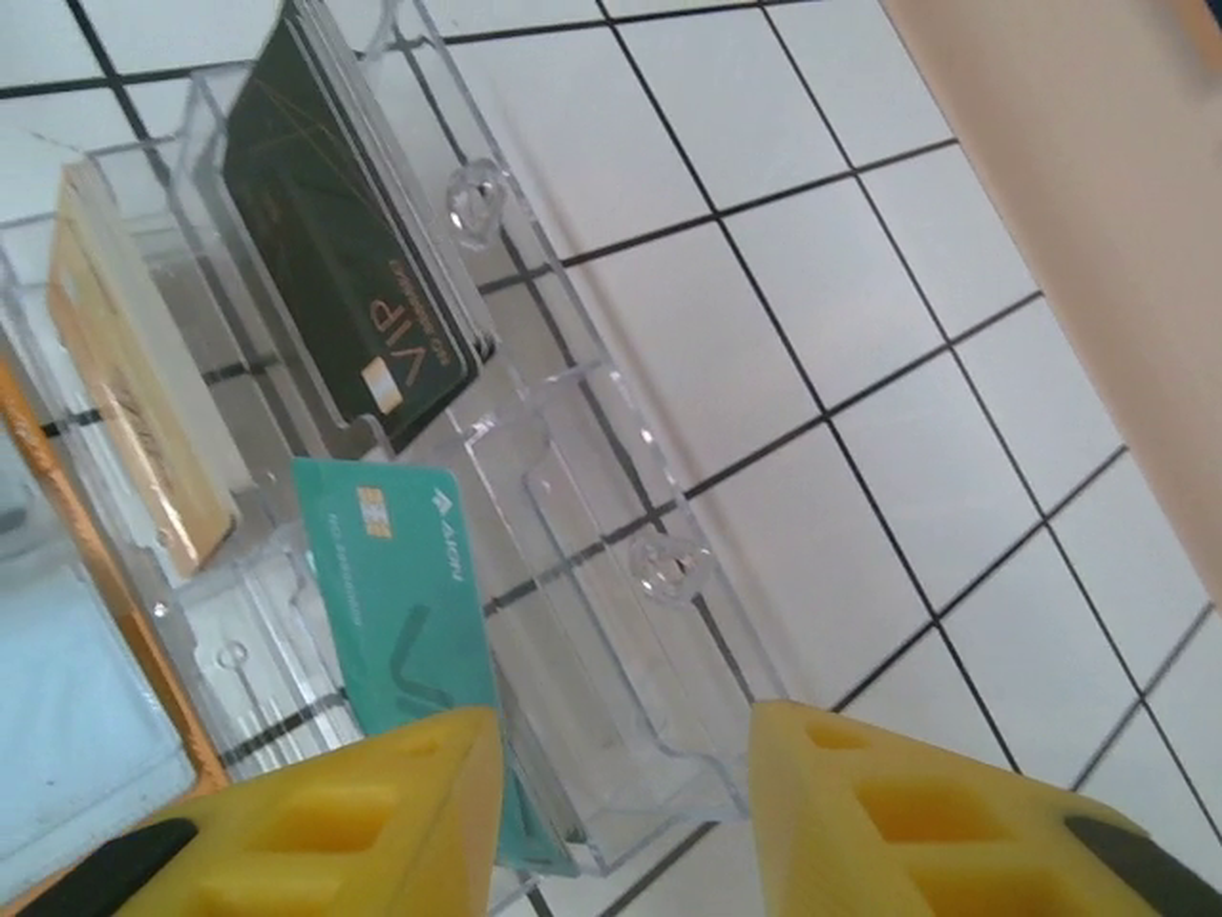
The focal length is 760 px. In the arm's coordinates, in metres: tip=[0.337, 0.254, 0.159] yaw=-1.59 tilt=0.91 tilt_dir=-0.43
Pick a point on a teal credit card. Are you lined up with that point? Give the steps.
Teal credit card: at (384, 524)
Spot straight below the gripper: (391, 744)
Offset right in the image ≈ -0.021 m
Offset up in the image ≈ 0.043 m
Image right, in the arm's axes = (cos(yaw), sin(yaw)) = (cos(-1.59), sin(-1.59)) = (-0.019, -1.000)
Image up, in the arm's axes = (-sin(yaw), cos(yaw)) = (1.000, -0.019)
Move = offset right × image right + offset up × image up = -0.021 × (-0.019, -1.000) + 0.043 × (1.000, -0.019) = (0.043, 0.020) m
Target = tip + move = (0.337, 0.254) + (0.043, 0.020) = (0.380, 0.274) m
Length of the move = √(0.043² + 0.020²) = 0.047 m
Lined up (within 0.02 m)? 0.047 ≥ 0.02, so no
